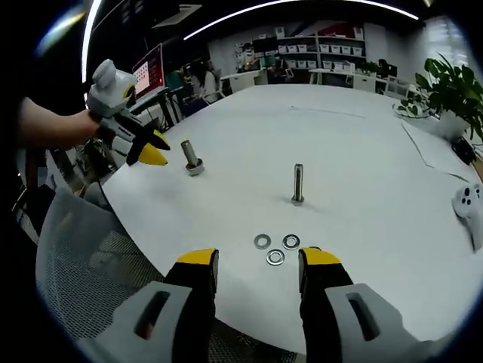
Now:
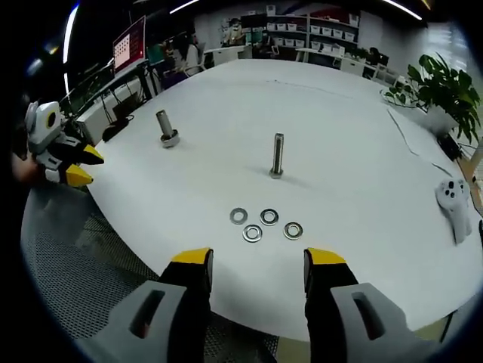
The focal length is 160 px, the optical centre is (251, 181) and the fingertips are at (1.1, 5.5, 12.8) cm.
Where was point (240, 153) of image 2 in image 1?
[262, 181]
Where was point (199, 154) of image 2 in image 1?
[223, 183]
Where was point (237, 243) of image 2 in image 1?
[260, 266]
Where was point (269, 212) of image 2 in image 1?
[291, 237]
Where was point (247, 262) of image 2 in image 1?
[268, 283]
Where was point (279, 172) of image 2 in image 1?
[300, 199]
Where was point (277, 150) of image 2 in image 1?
[297, 179]
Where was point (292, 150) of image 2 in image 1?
[311, 177]
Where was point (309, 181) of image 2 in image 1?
[329, 206]
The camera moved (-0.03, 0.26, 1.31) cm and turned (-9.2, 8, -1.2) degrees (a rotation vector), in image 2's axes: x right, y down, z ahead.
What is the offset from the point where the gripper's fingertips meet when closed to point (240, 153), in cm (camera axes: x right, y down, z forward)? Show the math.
Same point in image 1: (262, 181)
Lens distortion: small
Without the rotation = (262, 181) rotated by (9.2, -8, 1.2) degrees = (240, 155)
Shift in y = 155 - 153 = 2 px, too small to triangulate
Depth by eye ~ 23.5 cm
Right of the camera = (x - centre x) * depth / focal length = (240 - 251) * 23.5 / 160 = -1.6 cm
Down from the camera = (y - centre y) * depth / focal length = (153 - 181) * 23.5 / 160 = -4.1 cm
Offset = (right, down, depth) - fingertips = (-1.6, -4.1, 23.5) - (1.1, 5.5, 12.8) = (-2.7, -9.6, 10.7) cm
Between the fingers? no
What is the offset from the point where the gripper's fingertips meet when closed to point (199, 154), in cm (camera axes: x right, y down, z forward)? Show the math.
Same point in image 1: (223, 183)
Lens distortion: small
Without the rotation = (223, 183) rotated by (9.2, -8, 1.2) degrees = (199, 156)
Shift in y = 156 - 154 = 2 px, too small to triangulate
Depth by eye ~ 24.0 cm
Right of the camera ~ -8.1 cm
Down from the camera ~ -4.2 cm
Offset = (right, down, depth) - fingertips = (-8.1, -4.2, 24.0) - (1.1, 5.5, 12.8) = (-9.2, -9.7, 11.2) cm
Between the fingers? no
